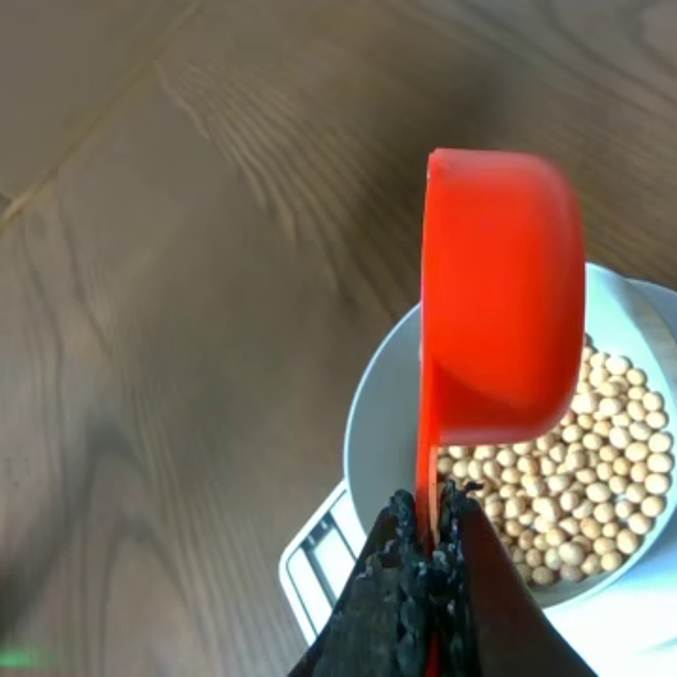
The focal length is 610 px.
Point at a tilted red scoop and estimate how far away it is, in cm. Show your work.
Position in the image: (504, 283)
Edge pixels: (421, 348), (579, 352)
Apparent span = sqrt((579 - 421)^2 + (352 - 348)^2) = 158 px
Real span: about 2.7 cm
Depth = focal length * real span / apparent span = 610 * 2.7 / 158 = 10.4 cm
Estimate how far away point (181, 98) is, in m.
0.674
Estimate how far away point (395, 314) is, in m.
0.358
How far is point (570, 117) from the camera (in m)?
0.354
